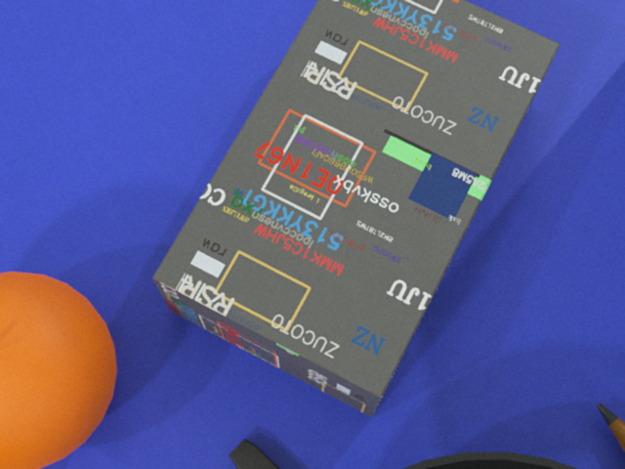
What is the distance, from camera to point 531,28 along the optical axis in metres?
0.512

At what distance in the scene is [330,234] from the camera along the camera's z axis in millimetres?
416

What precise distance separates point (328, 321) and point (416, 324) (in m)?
0.035

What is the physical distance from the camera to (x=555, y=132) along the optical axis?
495 mm

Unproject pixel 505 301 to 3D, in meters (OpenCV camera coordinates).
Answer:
(0.088, 0.031, 0.470)

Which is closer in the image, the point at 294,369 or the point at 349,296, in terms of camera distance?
the point at 349,296

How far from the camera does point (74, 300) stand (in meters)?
0.412

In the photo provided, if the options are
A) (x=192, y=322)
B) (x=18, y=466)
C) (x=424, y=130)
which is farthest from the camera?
(x=192, y=322)

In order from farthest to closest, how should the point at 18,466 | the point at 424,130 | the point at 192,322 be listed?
the point at 192,322 > the point at 424,130 > the point at 18,466

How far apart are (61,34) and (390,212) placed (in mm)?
202

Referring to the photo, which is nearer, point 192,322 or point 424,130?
point 424,130

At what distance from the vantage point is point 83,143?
49.2cm

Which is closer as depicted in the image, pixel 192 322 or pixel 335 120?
pixel 335 120

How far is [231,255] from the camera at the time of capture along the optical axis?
1.356ft

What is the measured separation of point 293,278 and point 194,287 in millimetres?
39

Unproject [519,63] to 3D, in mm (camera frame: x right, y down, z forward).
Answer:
(88, -73, 440)

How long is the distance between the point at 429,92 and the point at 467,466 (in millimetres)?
155

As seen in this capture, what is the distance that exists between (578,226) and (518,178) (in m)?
0.036

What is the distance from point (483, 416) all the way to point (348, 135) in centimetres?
13.8

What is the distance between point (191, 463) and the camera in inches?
17.59

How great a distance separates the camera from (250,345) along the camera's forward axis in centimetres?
44.0

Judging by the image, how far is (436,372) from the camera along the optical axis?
0.460 metres

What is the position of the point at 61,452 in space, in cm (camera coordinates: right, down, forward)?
(-9.9, 8.6, 40.6)
